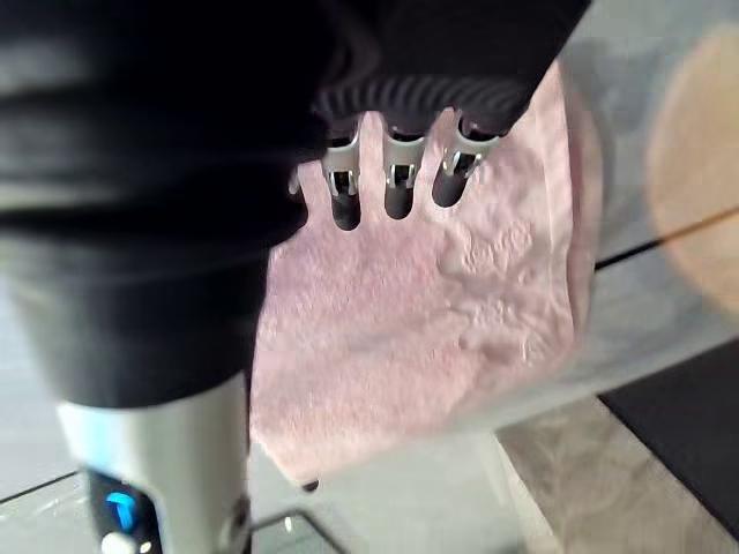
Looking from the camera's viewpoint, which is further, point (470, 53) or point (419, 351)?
point (419, 351)

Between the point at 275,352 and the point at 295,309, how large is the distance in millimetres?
57

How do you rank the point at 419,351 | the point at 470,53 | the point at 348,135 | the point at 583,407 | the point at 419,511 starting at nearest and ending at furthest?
the point at 470,53 < the point at 348,135 < the point at 419,351 < the point at 583,407 < the point at 419,511

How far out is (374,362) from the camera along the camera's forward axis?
40.1 cm

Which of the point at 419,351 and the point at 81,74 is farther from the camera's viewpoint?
the point at 419,351

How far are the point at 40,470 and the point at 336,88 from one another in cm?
64.5

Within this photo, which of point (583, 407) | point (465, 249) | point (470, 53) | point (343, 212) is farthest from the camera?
point (583, 407)

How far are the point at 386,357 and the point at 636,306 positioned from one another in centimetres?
31.9

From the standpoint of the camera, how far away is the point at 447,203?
197 mm

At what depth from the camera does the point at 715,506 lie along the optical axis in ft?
1.198

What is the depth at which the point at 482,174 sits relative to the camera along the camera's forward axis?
32.5 cm

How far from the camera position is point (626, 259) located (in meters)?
0.394

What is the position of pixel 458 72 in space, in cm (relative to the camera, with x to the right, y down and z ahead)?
(2.0, -4.5, 7.1)

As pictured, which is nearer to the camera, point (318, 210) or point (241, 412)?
point (241, 412)

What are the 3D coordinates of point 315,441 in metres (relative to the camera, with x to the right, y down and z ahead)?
(-0.053, 0.178, 0.409)

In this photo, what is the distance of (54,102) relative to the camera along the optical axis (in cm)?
3.8

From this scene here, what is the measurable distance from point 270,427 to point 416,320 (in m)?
0.208

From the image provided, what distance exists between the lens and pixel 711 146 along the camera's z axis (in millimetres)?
344

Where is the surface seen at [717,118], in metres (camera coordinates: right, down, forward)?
(0.350, -0.169, 0.331)

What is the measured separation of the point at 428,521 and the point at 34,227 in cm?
74.0

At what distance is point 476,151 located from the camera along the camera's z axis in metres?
0.141

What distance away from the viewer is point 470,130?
4.88 inches

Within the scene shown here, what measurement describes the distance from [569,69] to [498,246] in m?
0.160
